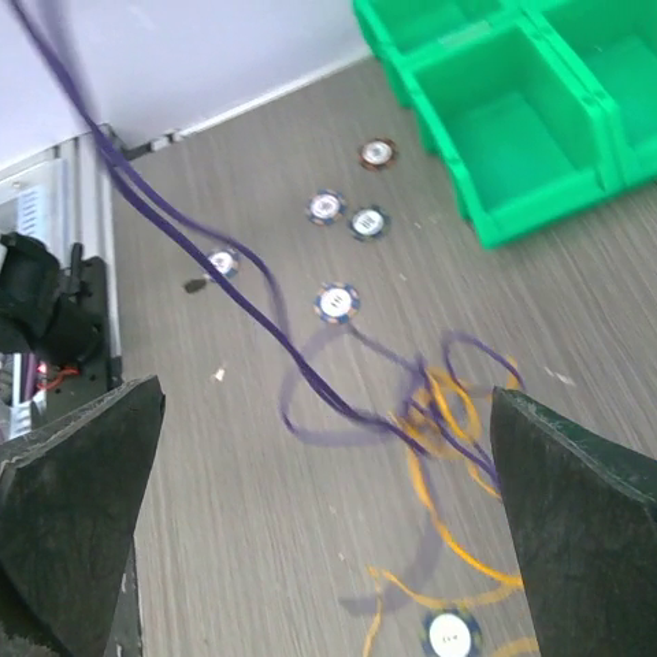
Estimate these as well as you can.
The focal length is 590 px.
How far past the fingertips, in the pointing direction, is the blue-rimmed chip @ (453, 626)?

1.8 cm.

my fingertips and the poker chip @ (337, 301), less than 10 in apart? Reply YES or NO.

NO.

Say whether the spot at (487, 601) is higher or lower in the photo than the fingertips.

Lower.

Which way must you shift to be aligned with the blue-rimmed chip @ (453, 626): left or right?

Right.

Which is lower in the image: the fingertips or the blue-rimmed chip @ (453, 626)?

The blue-rimmed chip @ (453, 626).

